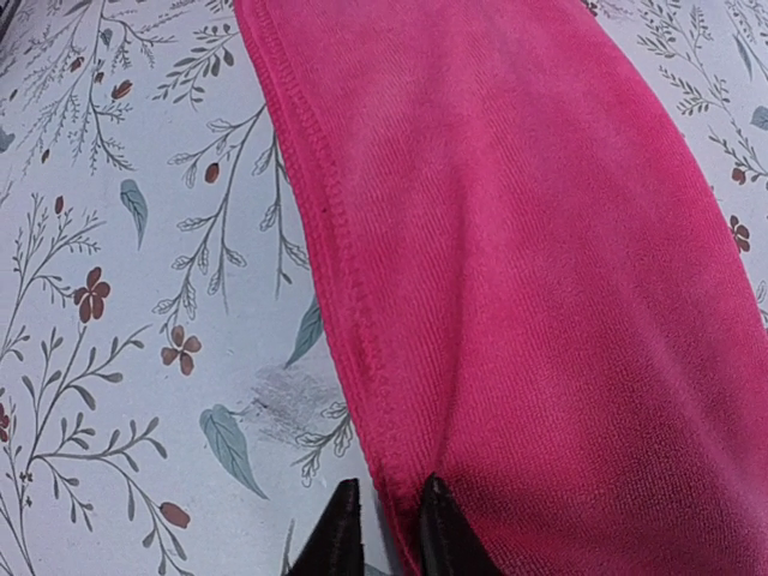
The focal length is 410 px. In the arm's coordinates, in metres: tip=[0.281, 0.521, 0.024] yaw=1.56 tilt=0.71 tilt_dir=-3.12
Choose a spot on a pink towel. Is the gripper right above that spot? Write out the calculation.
Pink towel: pixel (545, 329)
Spot straight below the gripper: (392, 487)
Error right in the picture ≈ 0.044 m
Error up in the picture ≈ 0.042 m
Picture right, in the arm's axes = (cos(yaw), sin(yaw)) = (cos(1.56), sin(1.56)) = (0.011, 1.000)
Picture up, in the arm's axes = (-sin(yaw), cos(yaw)) = (-1.000, 0.011)
Move = error right · picture right + error up · picture up = 0.044 · (0.011, 1.000) + 0.042 · (-1.000, 0.011) = (-0.042, 0.044) m
New position = tip + move = (0.281, 0.521) + (-0.042, 0.044) = (0.239, 0.565) m
Distance to move = √((-0.042)² + 0.044²) = 0.061 m
Lined up (within 0.02 m)? 0.061 ≥ 0.02, so no
